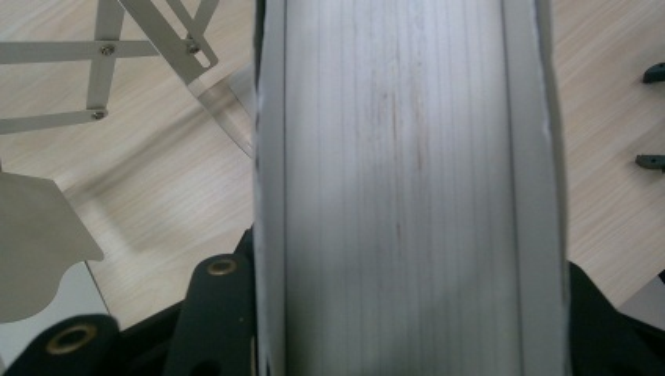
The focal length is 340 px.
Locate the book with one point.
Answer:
[408,188]

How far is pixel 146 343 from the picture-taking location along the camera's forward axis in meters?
0.065

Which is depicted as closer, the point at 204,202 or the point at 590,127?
the point at 204,202

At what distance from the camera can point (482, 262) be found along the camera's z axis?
6.4 centimetres

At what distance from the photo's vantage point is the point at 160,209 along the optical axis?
0.286m

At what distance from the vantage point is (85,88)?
11.48 inches

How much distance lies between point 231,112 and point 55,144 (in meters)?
0.149

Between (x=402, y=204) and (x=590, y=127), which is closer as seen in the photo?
(x=402, y=204)

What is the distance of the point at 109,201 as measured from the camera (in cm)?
28.4

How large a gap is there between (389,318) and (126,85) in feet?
1.047

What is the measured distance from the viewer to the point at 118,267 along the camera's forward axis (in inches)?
10.98

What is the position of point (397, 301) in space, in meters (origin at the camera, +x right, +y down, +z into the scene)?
(0.013, 0.022, 0.066)

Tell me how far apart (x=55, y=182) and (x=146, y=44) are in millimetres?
161

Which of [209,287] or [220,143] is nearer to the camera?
[209,287]

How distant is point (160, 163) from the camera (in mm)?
290

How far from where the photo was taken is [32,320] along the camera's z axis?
269 millimetres

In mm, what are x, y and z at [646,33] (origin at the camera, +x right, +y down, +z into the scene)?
(306, -151, 331)

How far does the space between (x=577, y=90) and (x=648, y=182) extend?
0.109 meters
